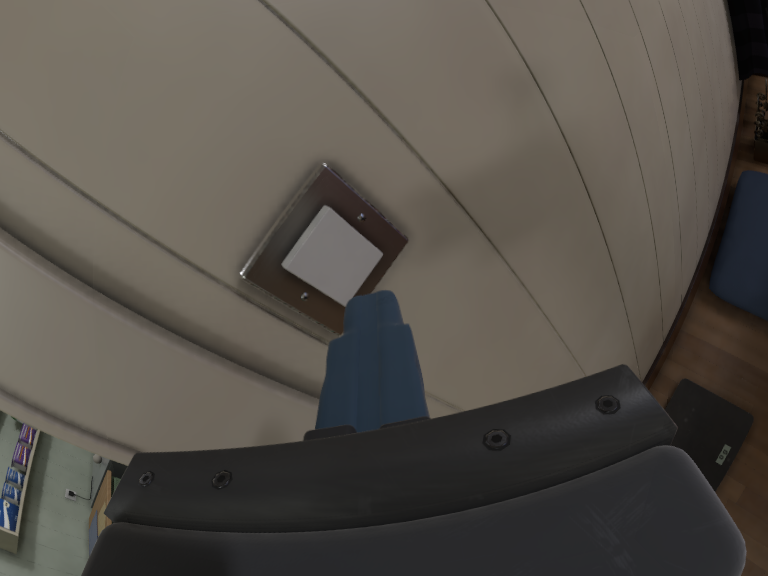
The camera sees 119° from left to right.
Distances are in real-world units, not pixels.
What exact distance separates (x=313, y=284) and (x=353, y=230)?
4.2 cm

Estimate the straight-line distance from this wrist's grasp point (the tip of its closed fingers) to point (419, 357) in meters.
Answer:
0.181

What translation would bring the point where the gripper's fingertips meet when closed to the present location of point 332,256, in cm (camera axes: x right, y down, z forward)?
(-2.8, -3.0, 7.4)

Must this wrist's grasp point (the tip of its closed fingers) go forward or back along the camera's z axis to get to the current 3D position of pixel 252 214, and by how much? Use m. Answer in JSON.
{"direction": "forward", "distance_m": 0.054}

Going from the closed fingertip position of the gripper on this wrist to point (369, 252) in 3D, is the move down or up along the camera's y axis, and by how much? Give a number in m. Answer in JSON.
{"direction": "up", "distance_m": 0.034}

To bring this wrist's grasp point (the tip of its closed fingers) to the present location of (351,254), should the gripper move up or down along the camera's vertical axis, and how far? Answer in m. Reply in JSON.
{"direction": "up", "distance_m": 0.032}

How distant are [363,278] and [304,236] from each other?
5.4 cm

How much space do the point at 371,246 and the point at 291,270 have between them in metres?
0.057

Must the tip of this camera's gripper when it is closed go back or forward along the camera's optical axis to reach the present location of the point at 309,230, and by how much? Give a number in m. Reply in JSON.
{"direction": "forward", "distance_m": 0.058}

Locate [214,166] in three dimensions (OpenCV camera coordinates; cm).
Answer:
(-9.5, -6.8, 18.5)

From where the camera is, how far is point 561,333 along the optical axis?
0.458 m

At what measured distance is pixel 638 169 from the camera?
17.70 inches

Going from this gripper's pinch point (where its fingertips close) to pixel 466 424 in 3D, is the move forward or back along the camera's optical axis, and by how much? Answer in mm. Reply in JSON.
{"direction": "back", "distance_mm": 92}

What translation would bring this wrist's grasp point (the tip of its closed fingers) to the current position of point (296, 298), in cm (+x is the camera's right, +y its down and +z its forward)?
(-5.2, -0.4, 7.8)

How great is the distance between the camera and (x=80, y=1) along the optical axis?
10.6 cm

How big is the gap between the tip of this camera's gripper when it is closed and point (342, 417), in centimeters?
7.0

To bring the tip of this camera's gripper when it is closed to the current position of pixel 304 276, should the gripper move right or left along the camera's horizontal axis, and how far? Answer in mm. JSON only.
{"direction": "left", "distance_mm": 44}

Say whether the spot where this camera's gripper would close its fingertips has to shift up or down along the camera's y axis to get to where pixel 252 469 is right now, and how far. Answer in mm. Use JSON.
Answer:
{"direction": "down", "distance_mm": 23}

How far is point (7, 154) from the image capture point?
11.5 centimetres

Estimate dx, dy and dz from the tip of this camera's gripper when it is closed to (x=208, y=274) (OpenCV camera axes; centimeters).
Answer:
(-10.2, -1.9, 5.4)
